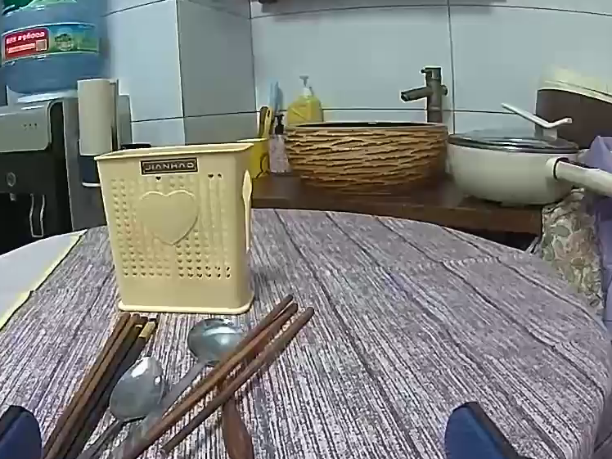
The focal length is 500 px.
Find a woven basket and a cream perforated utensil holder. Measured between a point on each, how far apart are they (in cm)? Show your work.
Woven basket: pixel (329, 155), depth ~ 99.4 cm
Cream perforated utensil holder: pixel (174, 204), depth ~ 44.5 cm
Offset across the image ~ 28.9 cm
Depth offset = 99.4 - 44.5 = 54.9 cm
Straight-line distance = sqrt(offset across the image**2 + depth offset**2) = sqrt(28.9**2 + 54.9**2) = 62.0 cm
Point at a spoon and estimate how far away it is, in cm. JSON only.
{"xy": [138, 392], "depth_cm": 32.3}
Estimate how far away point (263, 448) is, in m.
0.279
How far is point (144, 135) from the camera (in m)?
1.208
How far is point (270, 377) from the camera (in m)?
0.356
